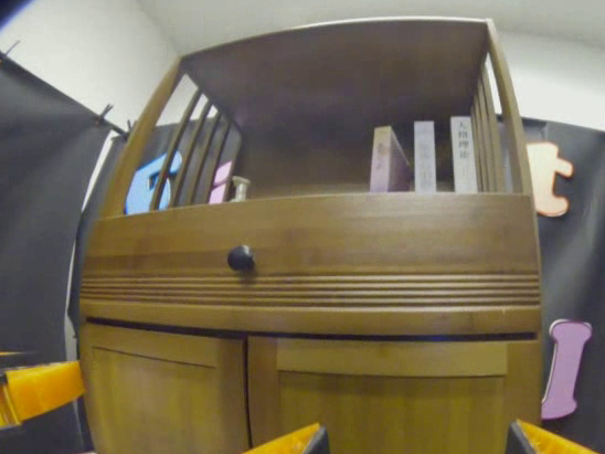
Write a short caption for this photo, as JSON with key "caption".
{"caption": "A wooden cabinet with a drawer and an open top shelf, in front of dark fabric with colourful letters"}
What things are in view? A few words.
wooden cabinet, books, colourful letters, dark fabric, orange gripper parts
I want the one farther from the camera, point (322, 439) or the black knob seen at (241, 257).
The black knob seen at (241, 257)
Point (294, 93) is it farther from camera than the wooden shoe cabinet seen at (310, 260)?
Yes
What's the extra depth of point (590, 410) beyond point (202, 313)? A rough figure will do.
20 centimeters
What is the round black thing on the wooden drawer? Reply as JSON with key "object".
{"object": "drawer knob"}
